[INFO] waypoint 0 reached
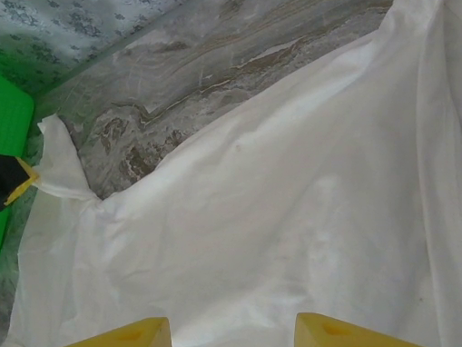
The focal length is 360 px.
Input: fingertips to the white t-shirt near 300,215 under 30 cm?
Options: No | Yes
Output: Yes
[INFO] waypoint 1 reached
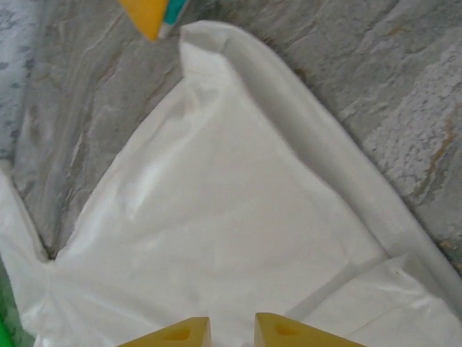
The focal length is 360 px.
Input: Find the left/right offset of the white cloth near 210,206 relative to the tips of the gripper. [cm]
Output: 1.5 cm to the left
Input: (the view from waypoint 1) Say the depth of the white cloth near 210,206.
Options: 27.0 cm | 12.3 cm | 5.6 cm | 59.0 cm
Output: 27.0 cm
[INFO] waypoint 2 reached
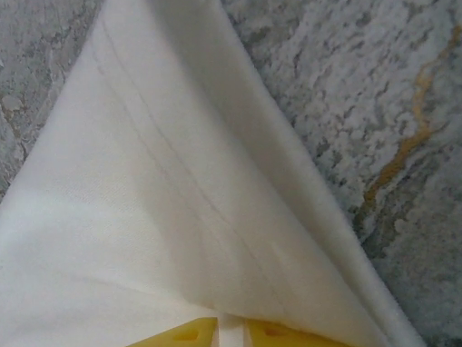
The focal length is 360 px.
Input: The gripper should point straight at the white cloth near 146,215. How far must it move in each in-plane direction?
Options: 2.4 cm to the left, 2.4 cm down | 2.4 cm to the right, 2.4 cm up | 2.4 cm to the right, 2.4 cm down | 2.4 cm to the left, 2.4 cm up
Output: 2.4 cm to the left, 2.4 cm up
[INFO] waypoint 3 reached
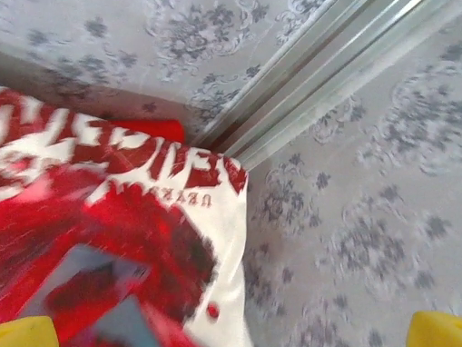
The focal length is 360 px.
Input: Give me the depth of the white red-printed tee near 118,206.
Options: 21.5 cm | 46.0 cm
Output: 21.5 cm
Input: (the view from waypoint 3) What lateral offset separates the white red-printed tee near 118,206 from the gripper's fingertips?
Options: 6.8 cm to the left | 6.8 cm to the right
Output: 6.8 cm to the left
